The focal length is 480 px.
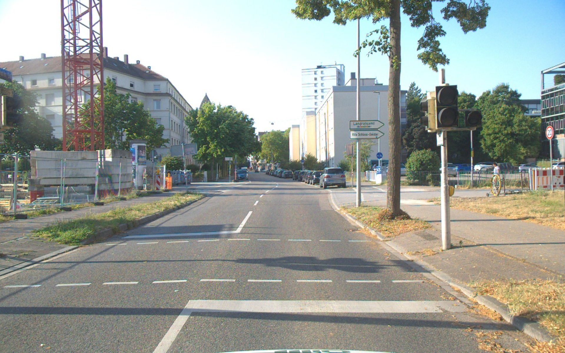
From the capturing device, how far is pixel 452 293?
6096 millimetres

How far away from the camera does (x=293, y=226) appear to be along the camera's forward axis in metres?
13.3

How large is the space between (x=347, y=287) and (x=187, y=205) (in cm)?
1739

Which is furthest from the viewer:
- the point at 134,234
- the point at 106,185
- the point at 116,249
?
the point at 106,185

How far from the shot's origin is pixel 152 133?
5293cm

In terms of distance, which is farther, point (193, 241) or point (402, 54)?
point (402, 54)

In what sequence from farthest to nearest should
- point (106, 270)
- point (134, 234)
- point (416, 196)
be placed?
1. point (416, 196)
2. point (134, 234)
3. point (106, 270)

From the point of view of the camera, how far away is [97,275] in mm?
7476

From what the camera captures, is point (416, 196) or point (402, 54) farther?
point (416, 196)

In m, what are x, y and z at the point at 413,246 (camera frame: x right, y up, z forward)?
(2.55, -1.41, 9.57)

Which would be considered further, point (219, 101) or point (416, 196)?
point (219, 101)

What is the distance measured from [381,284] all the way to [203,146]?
62.3 metres

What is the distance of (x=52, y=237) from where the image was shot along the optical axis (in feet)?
36.4

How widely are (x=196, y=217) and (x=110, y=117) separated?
91.7 ft

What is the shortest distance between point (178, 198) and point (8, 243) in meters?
15.5

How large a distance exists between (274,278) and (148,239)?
555cm

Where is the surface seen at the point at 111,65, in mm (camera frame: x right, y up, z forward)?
(-27314, 16042, 74121)

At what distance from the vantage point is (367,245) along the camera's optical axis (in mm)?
10094

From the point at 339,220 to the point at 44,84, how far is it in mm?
71385

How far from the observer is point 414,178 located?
1602 inches

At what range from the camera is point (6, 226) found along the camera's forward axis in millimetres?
13133

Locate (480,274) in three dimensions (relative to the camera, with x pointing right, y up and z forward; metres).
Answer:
(2.80, -1.39, 6.88)

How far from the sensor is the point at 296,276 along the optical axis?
716 centimetres
